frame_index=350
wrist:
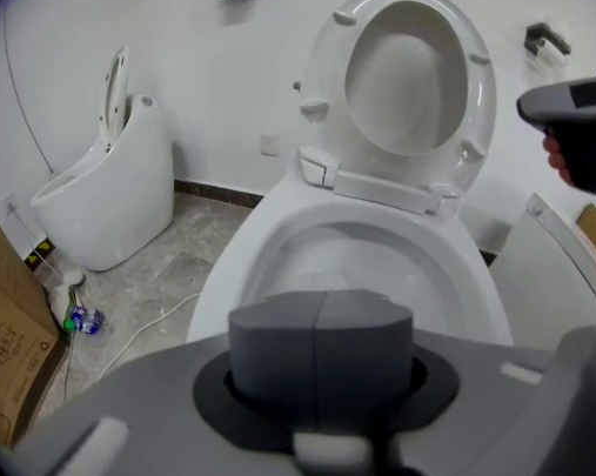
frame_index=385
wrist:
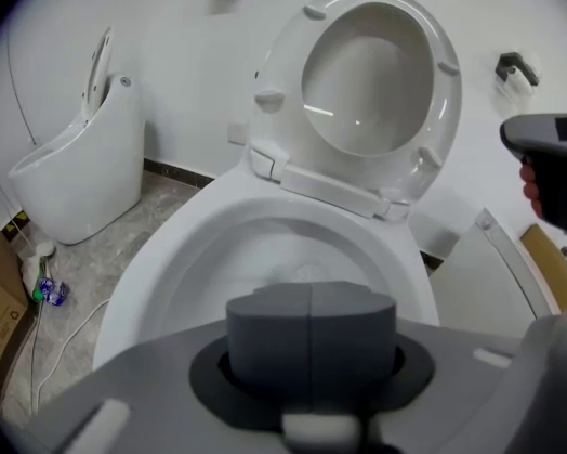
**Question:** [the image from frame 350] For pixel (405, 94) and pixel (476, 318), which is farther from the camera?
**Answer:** Pixel (405, 94).

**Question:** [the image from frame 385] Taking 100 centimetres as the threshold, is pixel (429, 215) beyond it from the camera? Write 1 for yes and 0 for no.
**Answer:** 0

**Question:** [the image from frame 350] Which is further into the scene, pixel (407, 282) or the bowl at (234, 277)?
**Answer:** Pixel (407, 282).

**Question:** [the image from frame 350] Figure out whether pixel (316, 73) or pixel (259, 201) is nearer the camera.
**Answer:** Pixel (316, 73).

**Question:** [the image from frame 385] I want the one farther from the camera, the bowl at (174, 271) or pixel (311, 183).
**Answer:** Pixel (311, 183).

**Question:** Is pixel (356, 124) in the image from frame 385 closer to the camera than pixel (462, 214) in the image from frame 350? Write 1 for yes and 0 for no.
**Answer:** 1

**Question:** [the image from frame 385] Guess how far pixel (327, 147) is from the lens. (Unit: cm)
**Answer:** 23.7 centimetres.

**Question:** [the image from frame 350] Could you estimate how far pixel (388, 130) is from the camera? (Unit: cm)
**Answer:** 28.3 centimetres.

